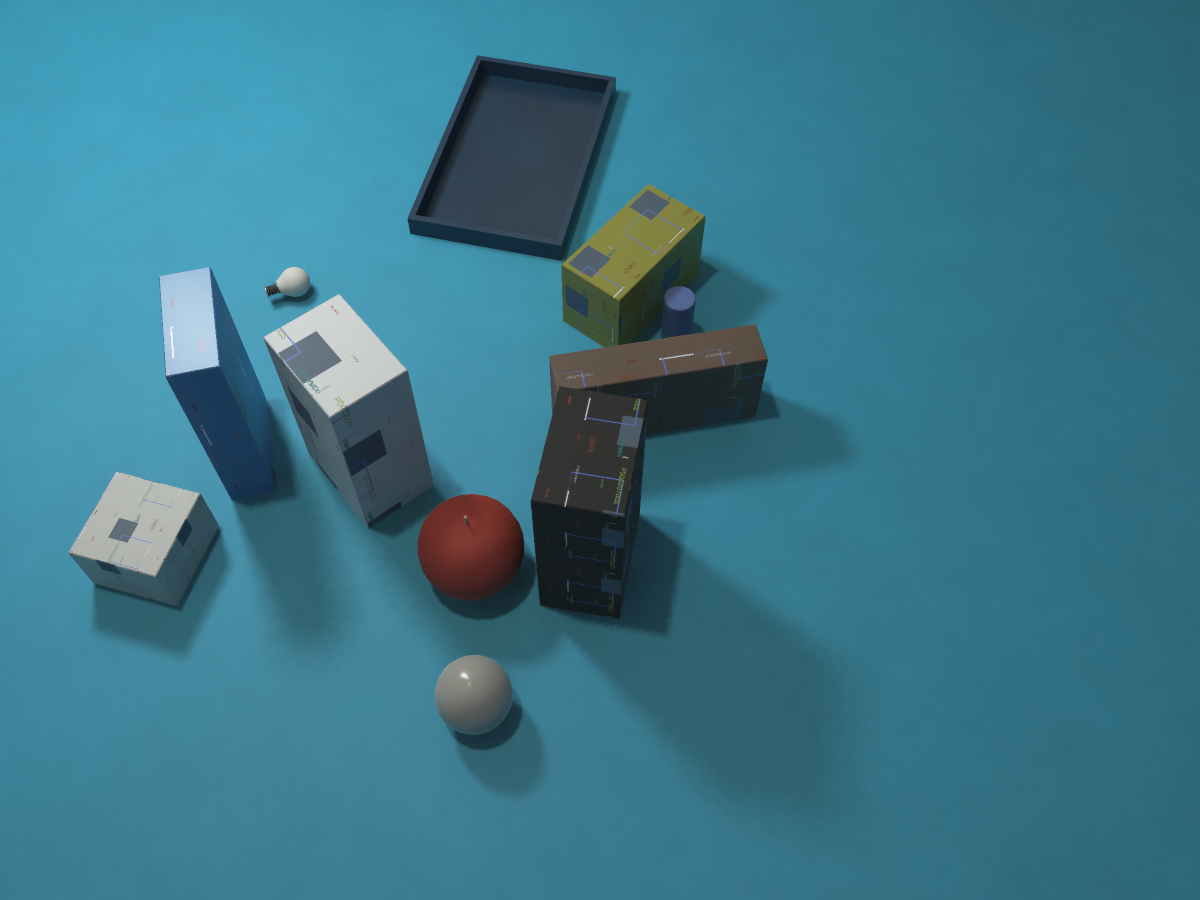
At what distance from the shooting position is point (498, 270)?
1.086m

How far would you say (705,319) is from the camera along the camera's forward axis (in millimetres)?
1057

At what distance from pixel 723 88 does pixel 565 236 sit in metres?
0.280

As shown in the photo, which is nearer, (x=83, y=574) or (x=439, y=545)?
(x=439, y=545)

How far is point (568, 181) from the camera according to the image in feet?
3.753

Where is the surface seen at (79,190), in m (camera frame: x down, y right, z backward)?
(-0.257, -0.516, -1.137)

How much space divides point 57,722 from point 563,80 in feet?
2.564

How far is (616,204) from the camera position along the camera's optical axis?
44.57 inches

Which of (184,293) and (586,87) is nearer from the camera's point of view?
(184,293)

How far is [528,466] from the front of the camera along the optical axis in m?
0.972

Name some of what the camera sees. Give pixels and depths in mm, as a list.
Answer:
- tray (514, 158): 1160 mm
- bulb (290, 283): 1046 mm

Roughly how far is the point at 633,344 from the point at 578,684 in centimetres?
27.5

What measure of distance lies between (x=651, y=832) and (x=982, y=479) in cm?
40.8

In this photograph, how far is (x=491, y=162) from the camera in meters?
1.157

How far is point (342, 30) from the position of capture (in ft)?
4.159

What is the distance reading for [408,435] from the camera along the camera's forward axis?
0.882m

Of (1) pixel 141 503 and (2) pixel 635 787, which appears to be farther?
(1) pixel 141 503

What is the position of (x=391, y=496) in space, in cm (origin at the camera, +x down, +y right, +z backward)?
(3.8, -16.8, -92.7)
